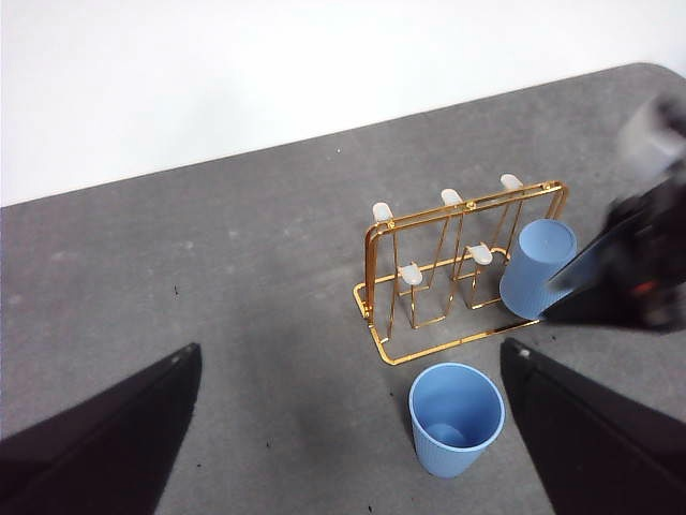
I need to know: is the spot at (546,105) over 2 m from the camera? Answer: nope
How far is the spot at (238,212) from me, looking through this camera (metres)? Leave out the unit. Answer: 0.769
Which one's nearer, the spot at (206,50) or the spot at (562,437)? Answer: spot at (562,437)
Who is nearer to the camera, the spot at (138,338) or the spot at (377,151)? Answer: spot at (138,338)
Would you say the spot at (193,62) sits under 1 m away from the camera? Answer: yep
